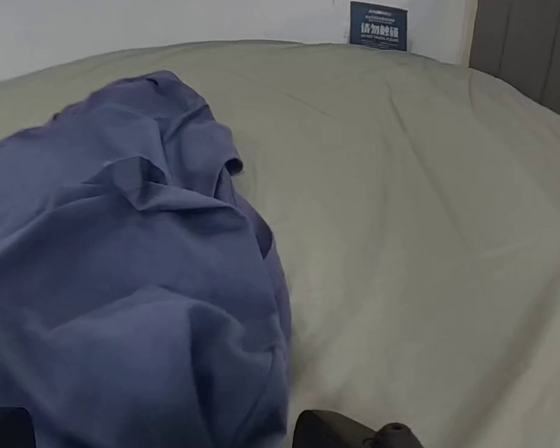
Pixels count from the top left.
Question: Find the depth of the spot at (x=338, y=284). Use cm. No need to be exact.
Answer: 21 cm

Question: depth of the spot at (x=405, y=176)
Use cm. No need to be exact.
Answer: 31 cm

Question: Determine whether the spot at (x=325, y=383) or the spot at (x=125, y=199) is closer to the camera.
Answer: The spot at (x=325, y=383)

